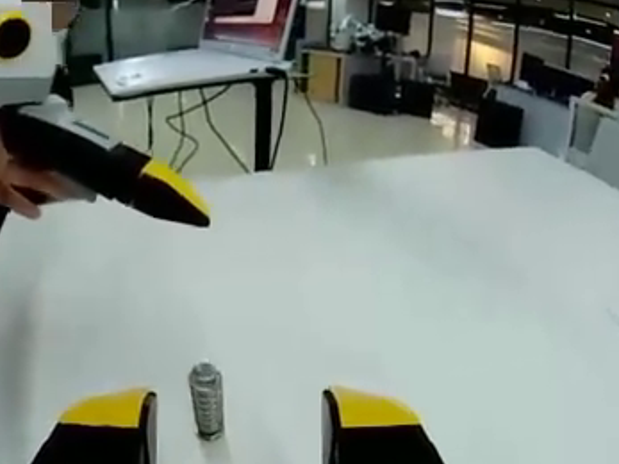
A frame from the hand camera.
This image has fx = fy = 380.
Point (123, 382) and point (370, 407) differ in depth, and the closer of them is point (370, 407).
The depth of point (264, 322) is 11 in.
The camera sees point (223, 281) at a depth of 12 in.
